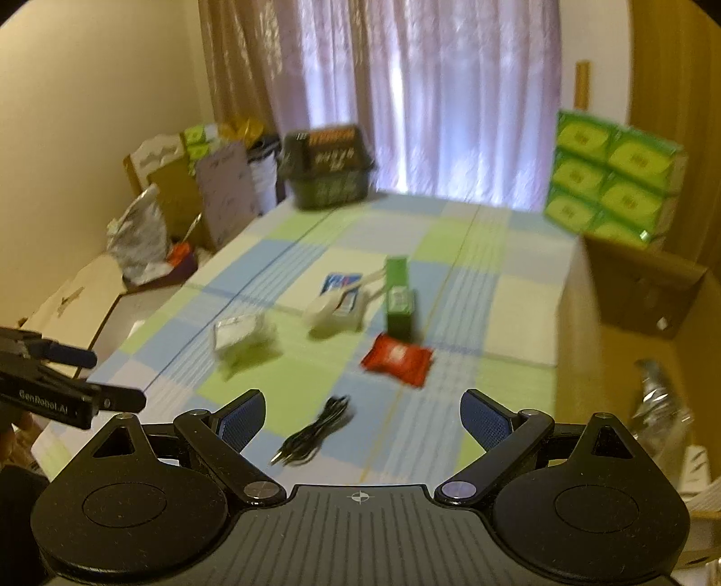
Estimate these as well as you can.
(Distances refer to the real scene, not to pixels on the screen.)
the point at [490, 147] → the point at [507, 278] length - 1145 mm
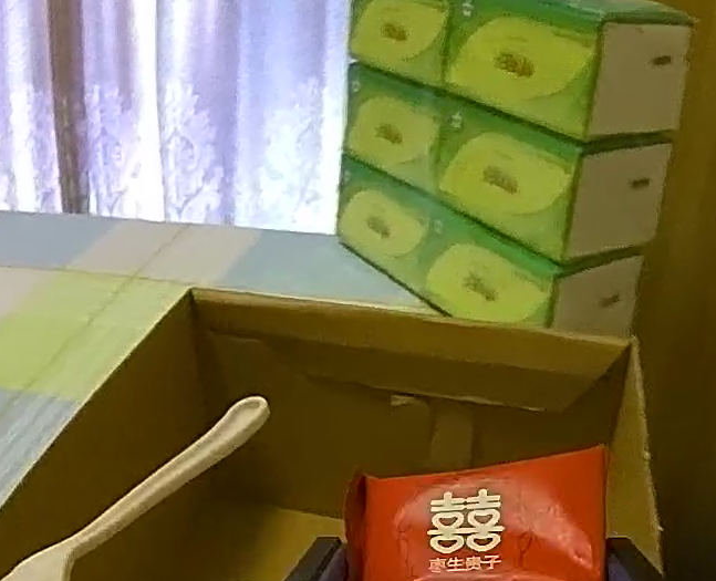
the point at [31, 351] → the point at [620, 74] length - 449 mm
